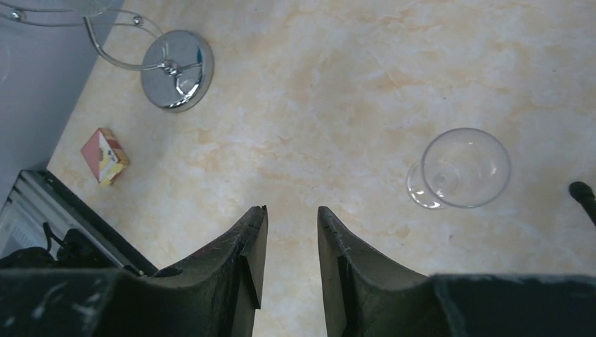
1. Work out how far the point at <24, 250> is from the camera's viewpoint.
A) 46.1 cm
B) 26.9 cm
A) 46.1 cm
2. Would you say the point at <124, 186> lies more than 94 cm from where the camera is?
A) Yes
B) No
B) No
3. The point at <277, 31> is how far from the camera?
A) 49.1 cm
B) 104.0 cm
A) 49.1 cm
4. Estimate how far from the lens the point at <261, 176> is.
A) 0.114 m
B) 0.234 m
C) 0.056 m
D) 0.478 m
D) 0.478 m
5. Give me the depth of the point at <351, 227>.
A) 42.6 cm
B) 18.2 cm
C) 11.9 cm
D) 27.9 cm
A) 42.6 cm
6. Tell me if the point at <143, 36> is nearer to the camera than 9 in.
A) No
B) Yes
A) No
